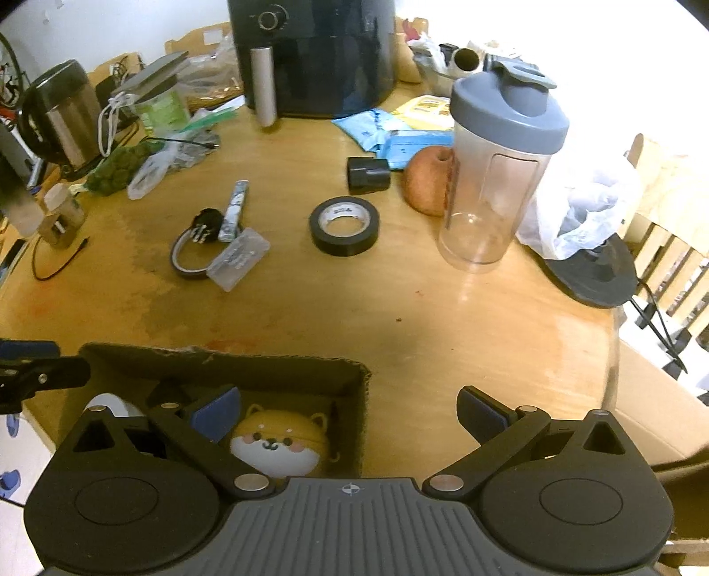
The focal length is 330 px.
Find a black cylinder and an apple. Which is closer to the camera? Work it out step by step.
Black cylinder: at (368, 175), depth: about 35.0 cm
Apple: at (427, 180), depth: about 31.5 cm
Compare the depths: 31.5 < 35.0
Answer: apple
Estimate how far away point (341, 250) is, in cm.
32.3
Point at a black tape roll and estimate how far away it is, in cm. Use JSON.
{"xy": [344, 226], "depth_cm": 35.3}
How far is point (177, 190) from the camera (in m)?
0.415
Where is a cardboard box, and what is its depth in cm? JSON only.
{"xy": [354, 371], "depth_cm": 19.6}
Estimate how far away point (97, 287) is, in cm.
33.2
